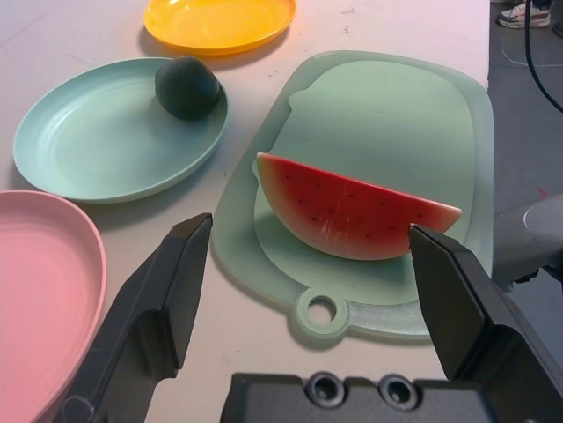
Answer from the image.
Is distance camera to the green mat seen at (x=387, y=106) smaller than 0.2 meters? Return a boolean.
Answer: False
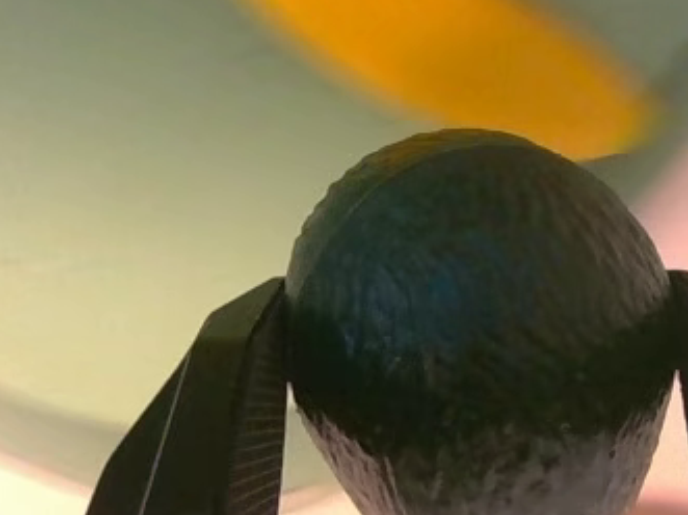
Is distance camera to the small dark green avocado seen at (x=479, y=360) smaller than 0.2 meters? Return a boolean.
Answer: True
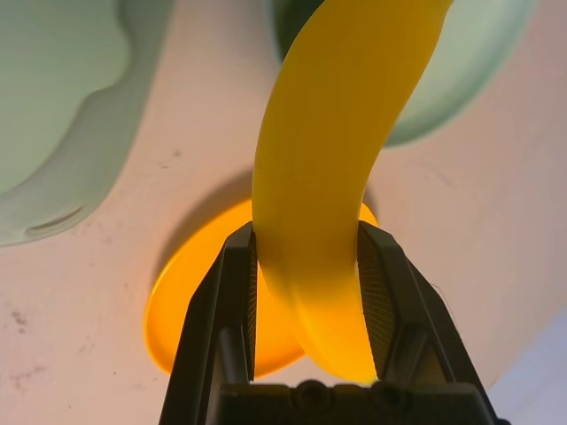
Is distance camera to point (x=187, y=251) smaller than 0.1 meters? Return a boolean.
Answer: False
